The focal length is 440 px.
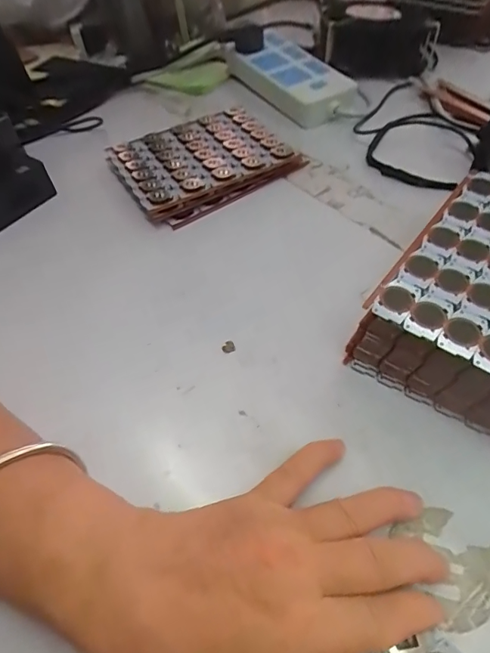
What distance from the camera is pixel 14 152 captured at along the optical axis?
0.374 m

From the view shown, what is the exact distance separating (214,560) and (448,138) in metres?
0.419

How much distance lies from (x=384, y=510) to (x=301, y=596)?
69mm

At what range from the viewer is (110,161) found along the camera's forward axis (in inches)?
16.46

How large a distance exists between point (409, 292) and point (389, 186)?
7.34 inches

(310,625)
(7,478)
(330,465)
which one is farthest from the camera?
(330,465)

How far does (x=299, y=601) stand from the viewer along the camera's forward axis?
0.538 ft

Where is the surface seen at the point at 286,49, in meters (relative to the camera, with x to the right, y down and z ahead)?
(0.047, -0.311, 0.491)

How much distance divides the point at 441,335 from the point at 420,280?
0.127ft

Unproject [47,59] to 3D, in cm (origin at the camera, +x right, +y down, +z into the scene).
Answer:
(-25.0, -33.8, 55.4)

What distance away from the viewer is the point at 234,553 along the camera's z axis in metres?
0.178

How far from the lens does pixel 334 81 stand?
17.47 inches

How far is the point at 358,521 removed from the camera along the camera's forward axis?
206 mm

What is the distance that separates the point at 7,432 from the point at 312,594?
6.41 inches

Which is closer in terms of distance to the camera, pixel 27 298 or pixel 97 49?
pixel 27 298

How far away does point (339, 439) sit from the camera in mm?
248

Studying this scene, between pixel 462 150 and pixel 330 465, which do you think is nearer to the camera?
pixel 330 465

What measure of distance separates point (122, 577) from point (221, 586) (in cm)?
3.8

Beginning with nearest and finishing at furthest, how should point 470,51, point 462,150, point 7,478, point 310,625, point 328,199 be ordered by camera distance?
point 310,625
point 7,478
point 328,199
point 462,150
point 470,51

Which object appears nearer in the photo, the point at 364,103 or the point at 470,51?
the point at 364,103

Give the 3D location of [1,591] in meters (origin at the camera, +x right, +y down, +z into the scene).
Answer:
(-0.098, 0.107, 0.176)

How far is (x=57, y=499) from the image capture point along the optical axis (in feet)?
0.629

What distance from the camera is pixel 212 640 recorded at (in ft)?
0.517
